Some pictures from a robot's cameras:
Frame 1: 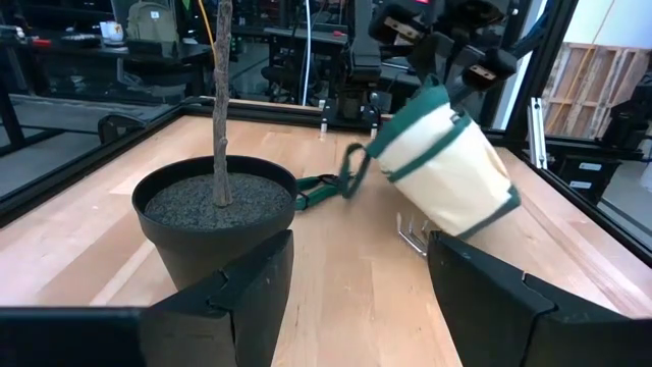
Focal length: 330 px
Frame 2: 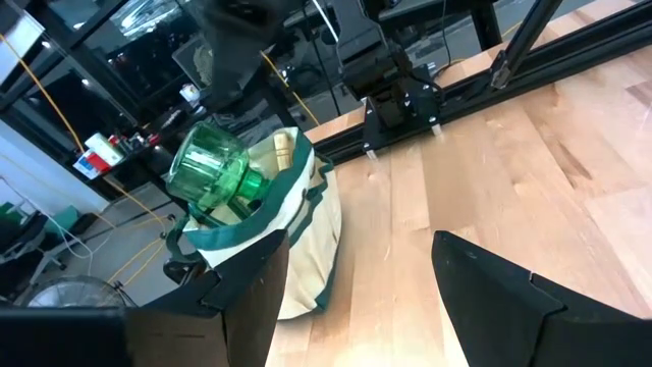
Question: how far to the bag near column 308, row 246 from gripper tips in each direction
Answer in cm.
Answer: 3.2 centimetres left, 11.7 centimetres down, 19.8 centimetres forward

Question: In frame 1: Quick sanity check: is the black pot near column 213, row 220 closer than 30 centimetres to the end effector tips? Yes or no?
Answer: yes

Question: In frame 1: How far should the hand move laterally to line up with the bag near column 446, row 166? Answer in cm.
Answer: 10.1 centimetres right

